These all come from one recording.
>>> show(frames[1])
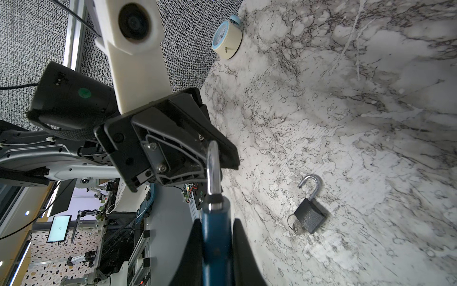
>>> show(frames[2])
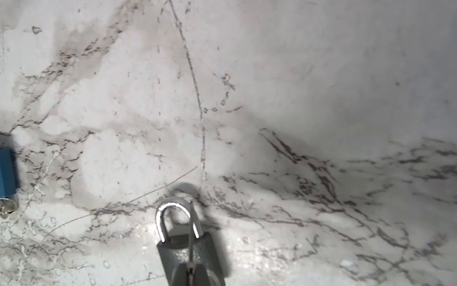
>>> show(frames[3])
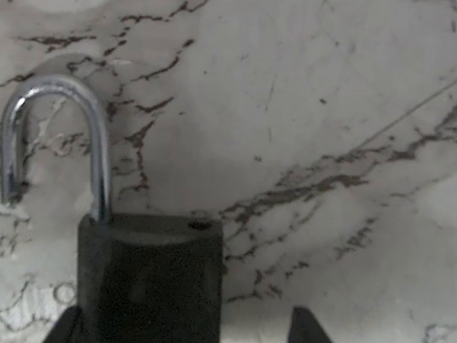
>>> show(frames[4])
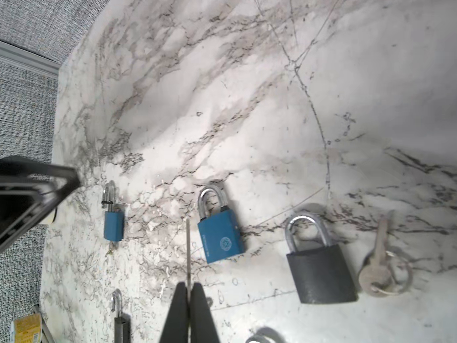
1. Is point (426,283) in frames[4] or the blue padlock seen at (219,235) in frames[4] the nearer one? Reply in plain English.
Comparing point (426,283) in frames[4] and the blue padlock seen at (219,235) in frames[4], the smaller distance from the camera belongs to point (426,283) in frames[4].
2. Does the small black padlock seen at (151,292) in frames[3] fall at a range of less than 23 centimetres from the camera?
yes
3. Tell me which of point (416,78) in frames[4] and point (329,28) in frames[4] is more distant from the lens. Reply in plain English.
Depth comparison of point (416,78) in frames[4] and point (329,28) in frames[4]: the farther is point (329,28) in frames[4].
